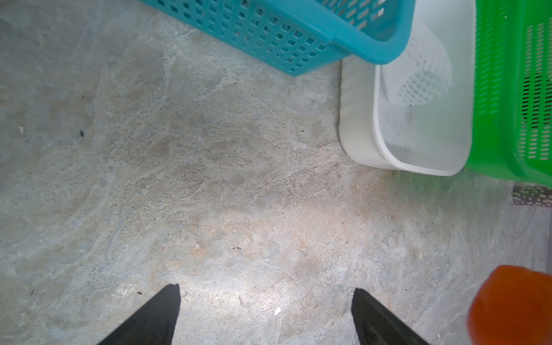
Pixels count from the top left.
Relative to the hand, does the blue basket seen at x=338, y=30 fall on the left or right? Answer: Right.
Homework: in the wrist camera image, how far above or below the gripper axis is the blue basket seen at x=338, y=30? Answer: Up by 0.112 m.
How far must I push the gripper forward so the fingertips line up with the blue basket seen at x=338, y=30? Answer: 0.081 m.
